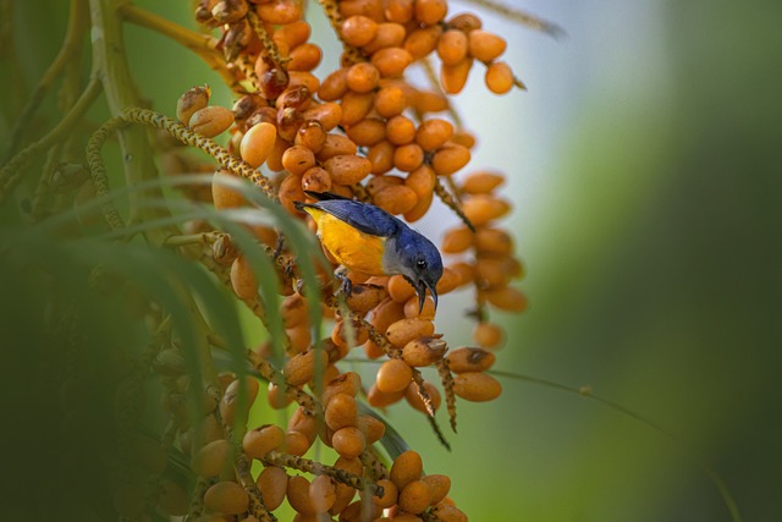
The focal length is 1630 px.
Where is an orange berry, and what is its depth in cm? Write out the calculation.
Position in the image: (477, 386)
Opposite edges: (453, 383), (501, 390)
Apparent size = √((501 − 453)² + (390 − 383)²) = 49 px
True size ≈ 2.1 cm
Depth = focal length × true size / apparent size = 1630 × 2.1 / 49 = 69.9 cm
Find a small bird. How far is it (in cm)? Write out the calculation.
Position in the image: (373, 243)
Opposite edges: (295, 202), (439, 279)
Apparent size = √((439 − 295)² + (279 − 202)²) = 163 px
True size ≈ 7.4 cm
Depth = focal length × true size / apparent size = 1630 × 7.4 / 163 = 74.0 cm
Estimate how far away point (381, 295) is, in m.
0.722
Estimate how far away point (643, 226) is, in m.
0.923
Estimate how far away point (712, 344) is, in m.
0.883
